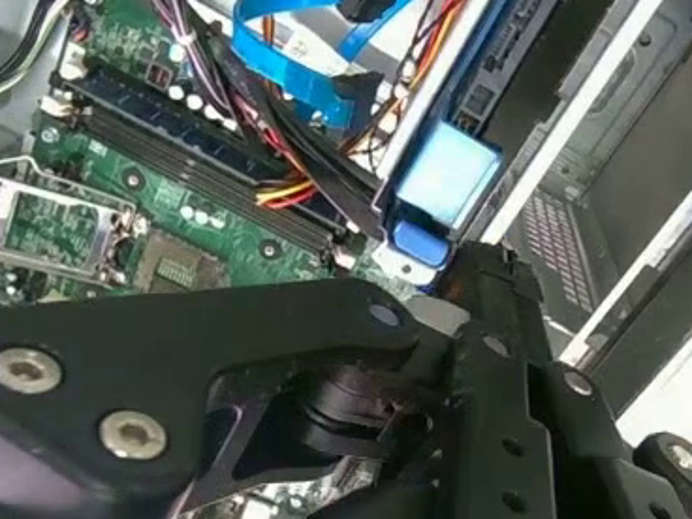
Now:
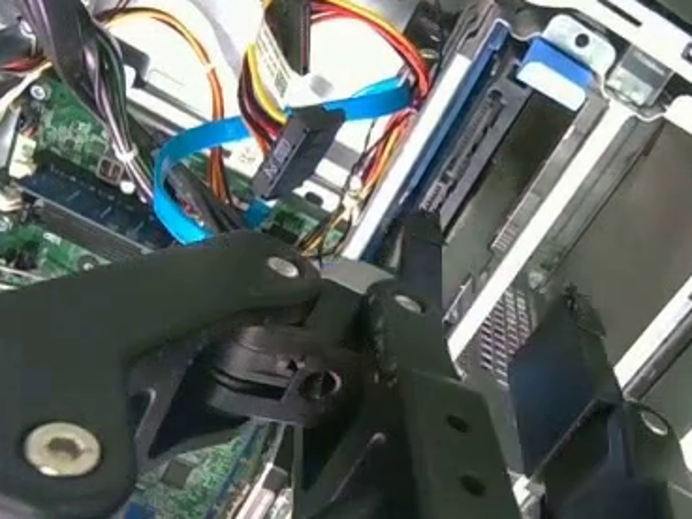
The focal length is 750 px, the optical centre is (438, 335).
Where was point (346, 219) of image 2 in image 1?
[397, 110]
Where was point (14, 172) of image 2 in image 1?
[65, 74]
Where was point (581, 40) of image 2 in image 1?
out of view
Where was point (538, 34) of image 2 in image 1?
out of view
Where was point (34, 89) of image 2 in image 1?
out of view
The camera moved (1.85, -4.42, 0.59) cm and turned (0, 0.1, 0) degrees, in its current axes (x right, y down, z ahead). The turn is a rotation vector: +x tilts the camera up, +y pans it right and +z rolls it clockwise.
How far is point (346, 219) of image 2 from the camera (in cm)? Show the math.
In image 1: (397, 110)
Lens distortion: small
Without the rotation = (397, 110) rotated by (0, -0.1, 0) degrees = (396, 110)
Parallax in y = 110 - 219 = -109 px
Pixels from centre = 110 - 335 = -225 px
Depth = (focal length × move down - pixels from centre × move ahead) / parallax = (750 × (-4.42) - (-225) × 0.59) / (-109) = (-3315 - (-132.75)) / (-109) = -3182.25 / (-109) = 29.2 cm
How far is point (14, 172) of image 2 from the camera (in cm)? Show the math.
In image 1: (65, 74)
Lens distortion: small
Without the rotation = (65, 74) rotated by (0, -0.1, 0) degrees = (63, 74)
Parallax in y = 74 - 172 = -98 px
Pixels from centre = 74 - 335 = -261 px
Depth = (focal length × move down - pixels from centre × move ahead) / parallax = (750 × (-4.42) - (-261) × 0.59) / (-98) = (-3315 - (-153.99)) / (-98) = -3161.01 / (-98) = 32.3 cm
